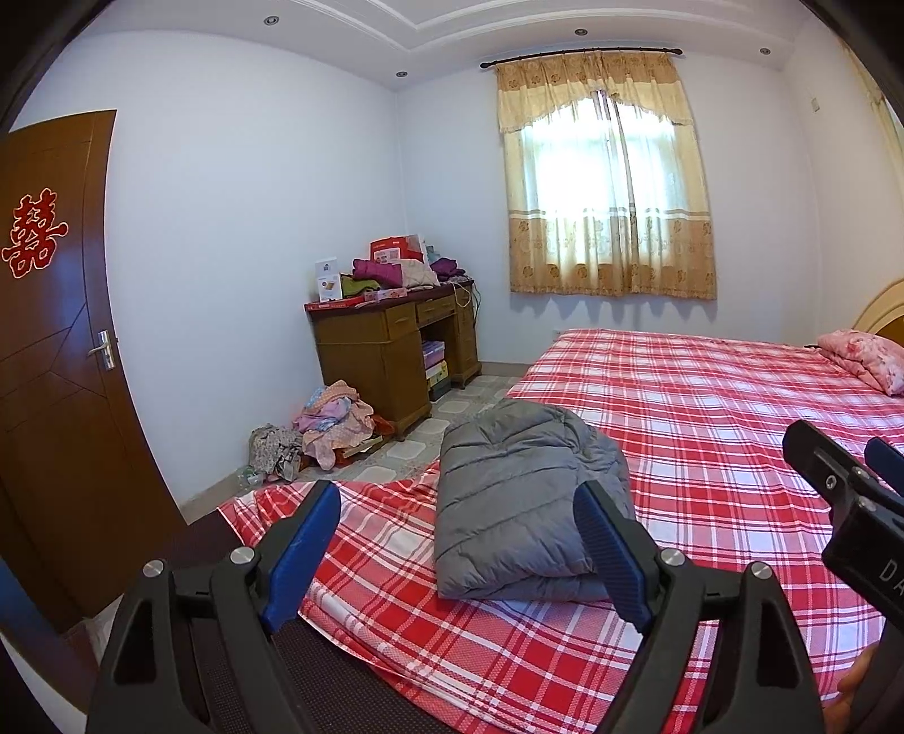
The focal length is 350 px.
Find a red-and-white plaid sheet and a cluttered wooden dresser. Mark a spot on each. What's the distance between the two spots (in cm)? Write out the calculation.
Red-and-white plaid sheet: at (698, 414), depth: about 64.5 cm
Cluttered wooden dresser: at (368, 345), depth: about 176.0 cm
Difference in the image plane: about 103.1 cm
Depth difference = 176.0 - 64.5 = 111.5 cm
Distance = sqrt(difference in the image plane^2 + depth difference^2) = sqrt(103.1^2 + 111.5^2) = 151.9 cm
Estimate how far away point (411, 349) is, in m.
1.90
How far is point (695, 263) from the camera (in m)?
1.77
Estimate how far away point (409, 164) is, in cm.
243.3
